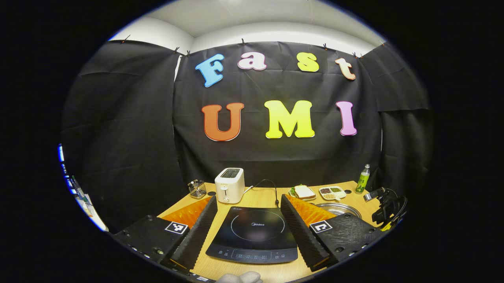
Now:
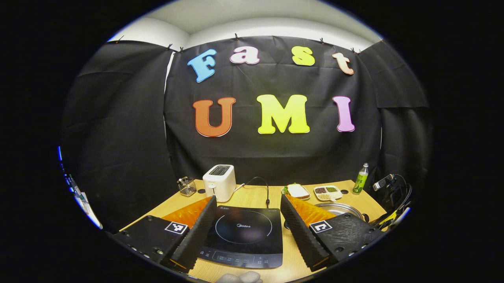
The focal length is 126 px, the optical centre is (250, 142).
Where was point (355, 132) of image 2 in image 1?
[357, 135]
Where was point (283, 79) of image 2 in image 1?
[289, 85]
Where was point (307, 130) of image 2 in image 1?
[312, 134]
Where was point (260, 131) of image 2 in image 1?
[267, 135]
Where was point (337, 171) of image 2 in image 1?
[340, 172]
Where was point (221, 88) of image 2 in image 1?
[229, 93]
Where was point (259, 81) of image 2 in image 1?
[266, 87]
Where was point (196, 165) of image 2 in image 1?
[204, 168]
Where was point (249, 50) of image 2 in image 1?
[256, 56]
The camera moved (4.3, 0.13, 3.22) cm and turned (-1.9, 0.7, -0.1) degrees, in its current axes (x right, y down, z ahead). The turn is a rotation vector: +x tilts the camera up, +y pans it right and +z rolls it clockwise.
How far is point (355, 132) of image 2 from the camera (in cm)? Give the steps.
Match in image 1: (357, 135)
Lens distortion: too large to triangulate
Estimated depth ≈ 68.2 cm
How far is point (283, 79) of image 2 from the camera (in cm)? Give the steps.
Match in image 1: (289, 85)
Lens distortion: too large to triangulate
Estimated depth ≈ 71.8 cm
